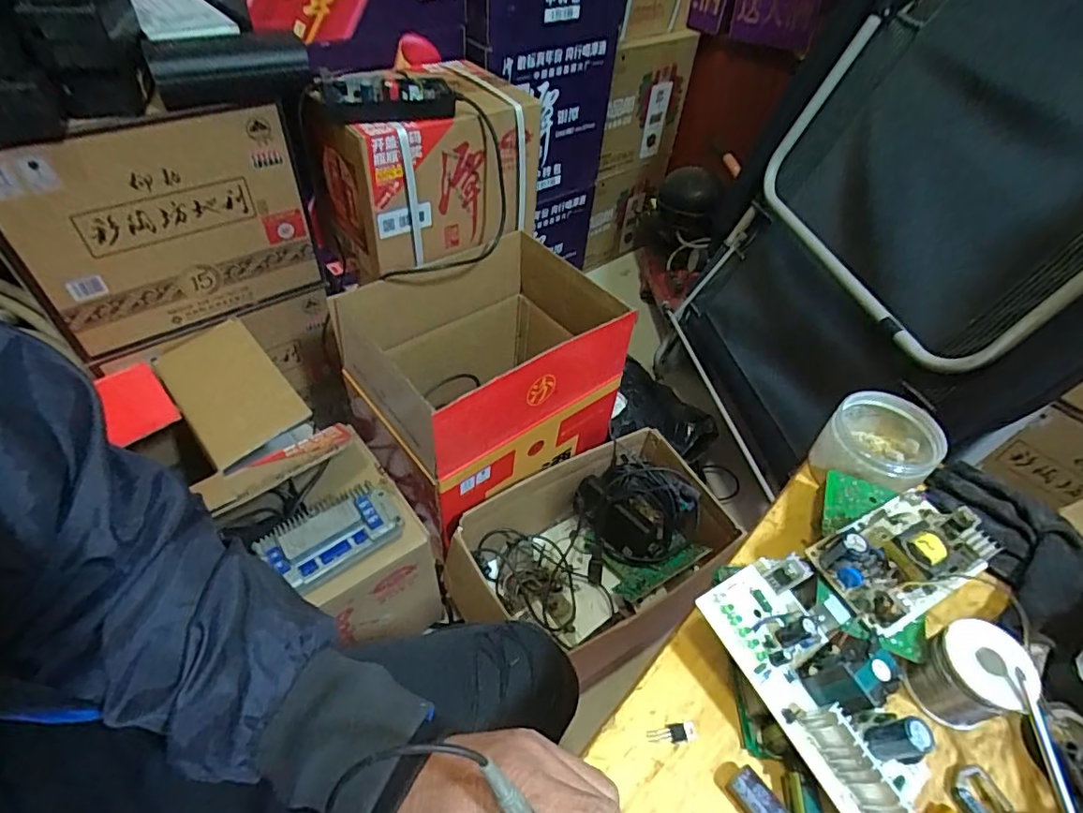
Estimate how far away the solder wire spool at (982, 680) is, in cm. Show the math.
Edge pixels: (906, 682), (1041, 683)
True span ≈ 8.7 cm
Span in the image = sqrt((1041 - 906)^2 + (683 - 682)^2) = 135 px
Focal length ≈ 550 px
Distance = focal length * true span / span in the image = 550 * 8.7 / 135 = 35.4 cm
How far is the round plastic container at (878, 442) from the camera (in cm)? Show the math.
Edge pixels: (826, 422), (944, 458)
True span ≈ 10.6 cm
Span in the image = sqrt((944 - 826)^2 + (458 - 422)^2) = 123 px
Distance = focal length * true span / span in the image = 550 * 10.6 / 123 = 47.4 cm
